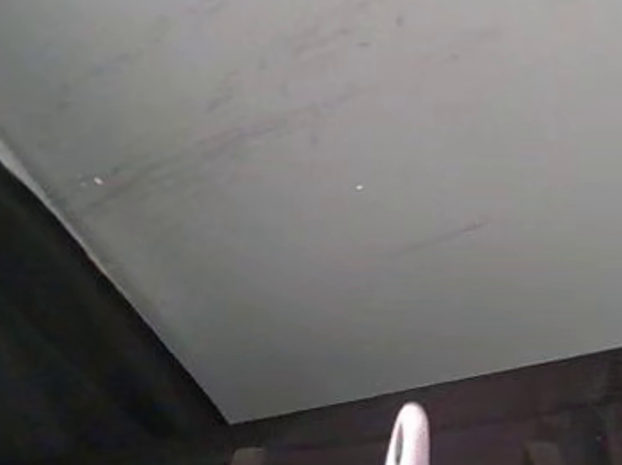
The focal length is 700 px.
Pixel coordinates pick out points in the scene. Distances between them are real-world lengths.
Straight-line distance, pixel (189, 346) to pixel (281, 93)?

Measured in 3D, the distance from pixel (189, 346) to pixel (281, 93) is 45.0 cm.

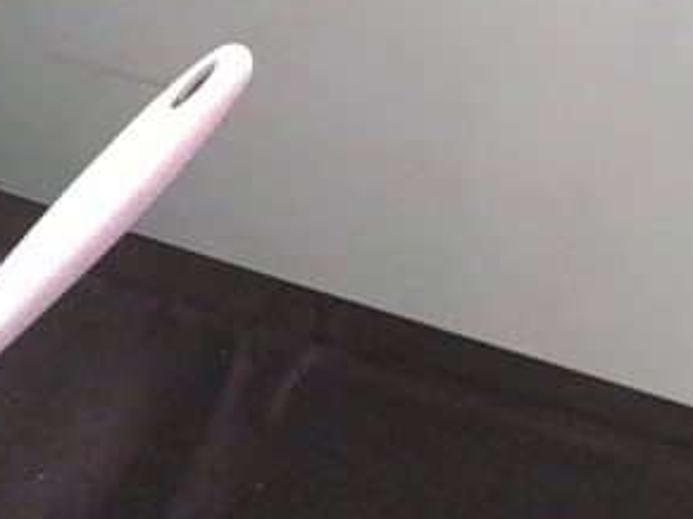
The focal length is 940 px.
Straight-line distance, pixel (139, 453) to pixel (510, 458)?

Measured in 3D, the distance from pixel (139, 453) to pixel (510, 458) is 13.8 cm.

